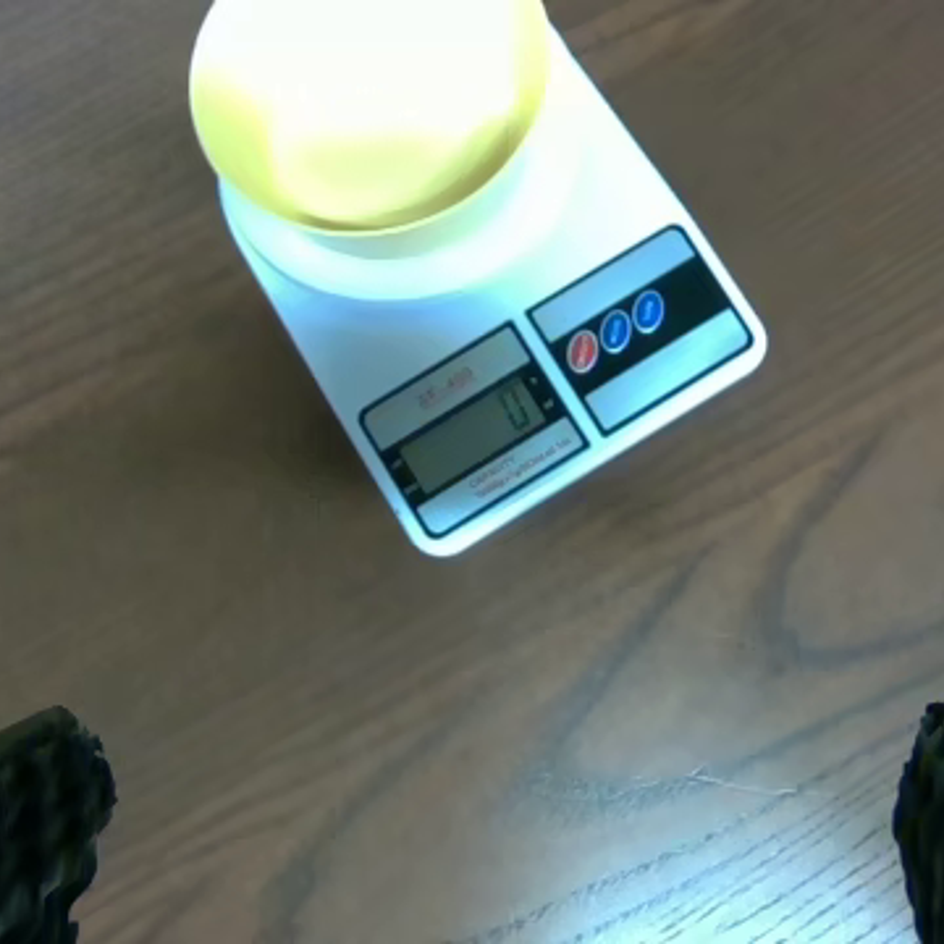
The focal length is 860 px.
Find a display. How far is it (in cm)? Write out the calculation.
Position in the image: (499, 418)
Edge pixels: (413, 471), (534, 397)
Size in the image = √((534 − 413)² + (471 − 397)²) = 142 px
True size ≈ 5.2 cm
Distance = focal length × true size ÷ size in the image = 860 × 5.2 ÷ 142 = 31.5 cm
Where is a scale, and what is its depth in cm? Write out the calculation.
Position in the image: (517, 329)
Edge pixels: (318, 379), (662, 177)
Size in the image = √((662 − 318)² + (379 − 177)²) = 399 px
True size ≈ 15.1 cm
Distance = focal length × true size ÷ size in the image = 860 × 15.1 ÷ 399 = 32.5 cm
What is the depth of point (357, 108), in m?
0.310
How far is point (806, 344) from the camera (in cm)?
32.9
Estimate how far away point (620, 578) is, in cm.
31.6
